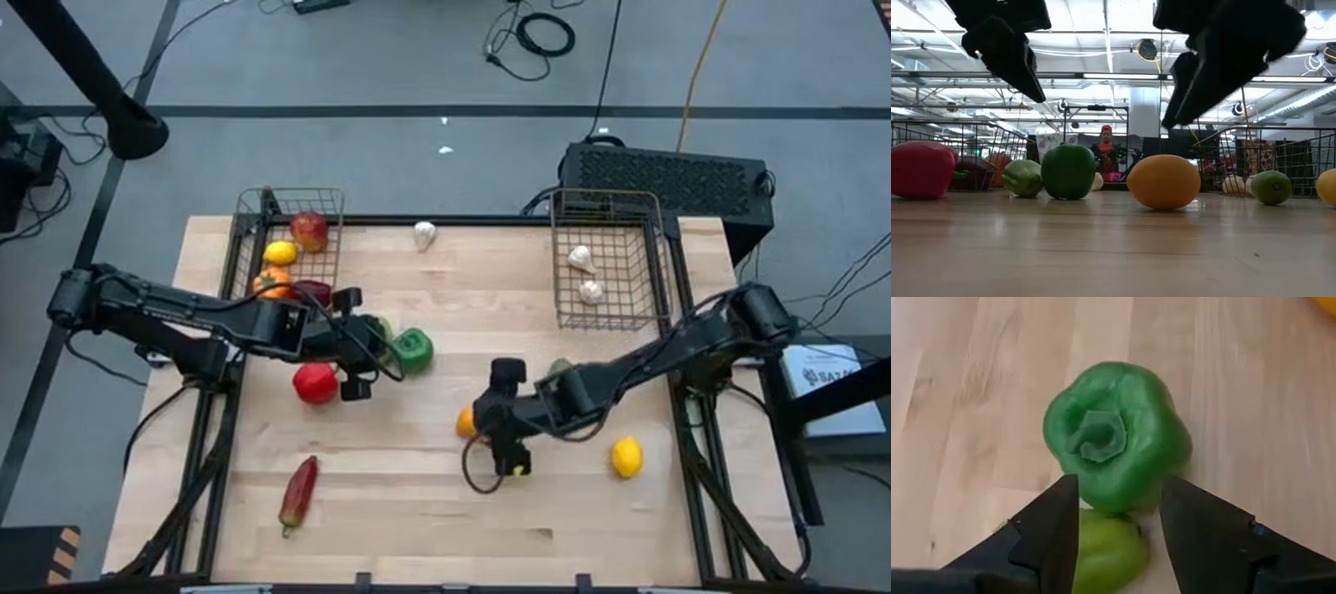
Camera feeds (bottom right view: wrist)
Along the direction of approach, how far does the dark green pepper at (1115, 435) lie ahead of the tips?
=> The dark green pepper at (1115, 435) is 7.6 cm ahead.
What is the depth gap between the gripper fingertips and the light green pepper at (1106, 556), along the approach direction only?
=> Something like 7.4 cm.
